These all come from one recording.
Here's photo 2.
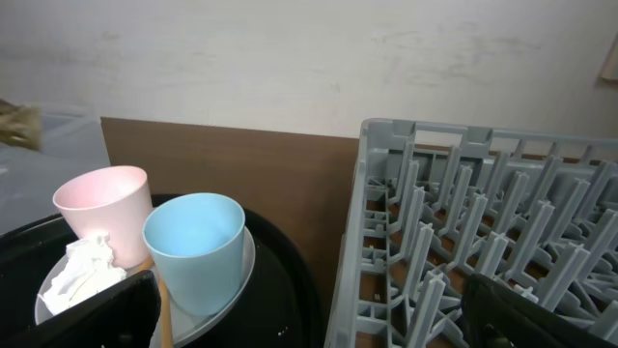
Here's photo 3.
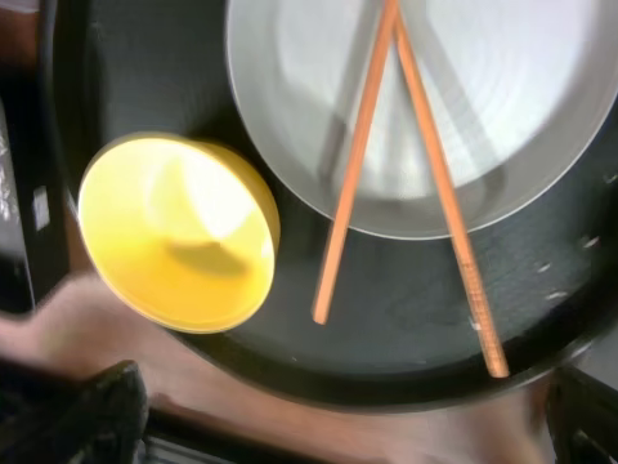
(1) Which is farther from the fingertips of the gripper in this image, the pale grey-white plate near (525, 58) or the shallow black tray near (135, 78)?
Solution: The shallow black tray
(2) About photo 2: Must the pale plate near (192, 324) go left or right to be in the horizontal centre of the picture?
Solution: Right
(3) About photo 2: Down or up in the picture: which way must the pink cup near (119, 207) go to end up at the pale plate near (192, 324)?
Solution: Down
